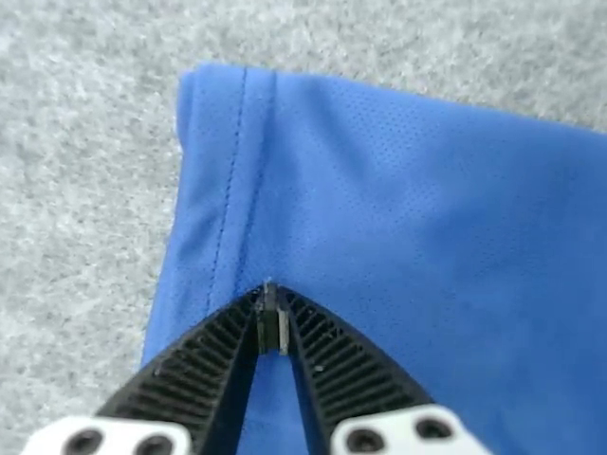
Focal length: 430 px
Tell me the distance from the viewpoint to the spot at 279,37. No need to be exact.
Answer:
Close to 0.12 m.
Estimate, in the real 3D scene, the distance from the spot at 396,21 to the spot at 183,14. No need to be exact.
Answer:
It's about 0.06 m.
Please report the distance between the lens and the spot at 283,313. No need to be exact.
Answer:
Estimated at 0.11 m.
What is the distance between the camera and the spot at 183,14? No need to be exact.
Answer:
Roughly 0.12 m.
